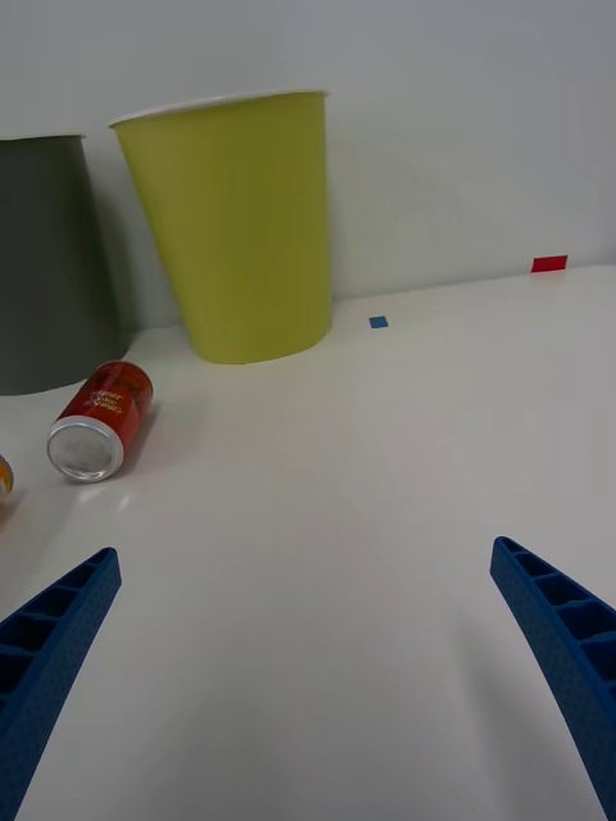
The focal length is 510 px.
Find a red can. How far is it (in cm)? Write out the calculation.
Pixel: (102, 420)
Edges: (71, 400), (132, 444)
Span in the image = sqrt((132 - 71)**2 + (444 - 400)**2) = 75 px
True span ~ 5.3 cm
Depth = focal length * true span / span in the image = 510 * 5.3 / 75 = 36.0 cm
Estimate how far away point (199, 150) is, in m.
0.406
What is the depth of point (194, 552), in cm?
28.1
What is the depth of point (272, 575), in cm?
25.8
